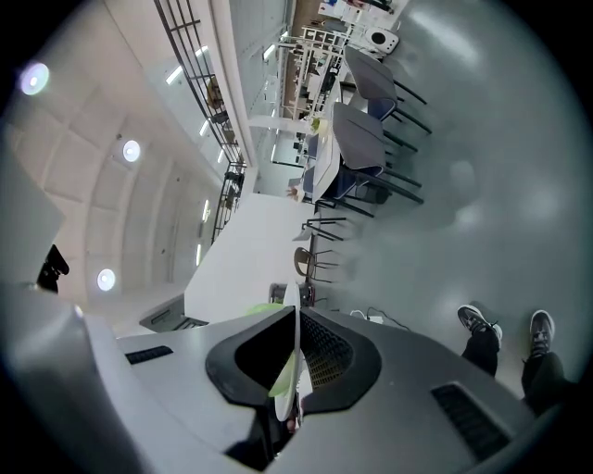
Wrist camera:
Operator: What depth does the camera see the point at (417, 154) at?
Robot: 0.84 metres
Operator: What depth does the camera see the point at (222, 308) at?
Robot: 3.28 metres
Operator: What depth does the camera see the point at (390, 202) at?
Robot: 1.19 metres
Operator: What depth does the camera see the point at (364, 189) at?
Robot: 1.26 metres
Operator: What depth does the camera see the point at (288, 252) at?
Robot: 3.58 metres
Operator: What depth does the camera see the point at (367, 253) at?
Robot: 1.51 metres
Operator: For this image, determine the depth of the point at (173, 243).
Robot: 5.13 metres
